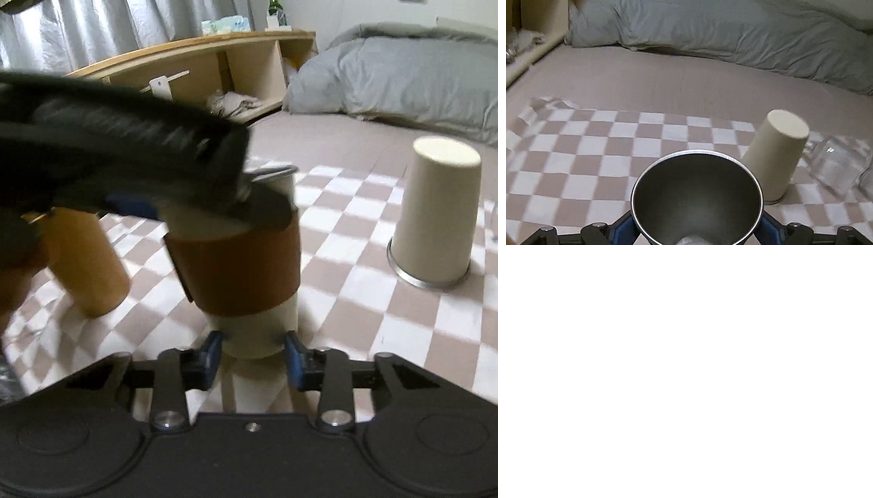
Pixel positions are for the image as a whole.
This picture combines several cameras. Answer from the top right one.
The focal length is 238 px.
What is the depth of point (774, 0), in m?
0.940
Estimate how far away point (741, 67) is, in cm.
86.8
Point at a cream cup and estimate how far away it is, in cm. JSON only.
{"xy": [777, 158], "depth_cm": 26.5}
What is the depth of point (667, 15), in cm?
77.1
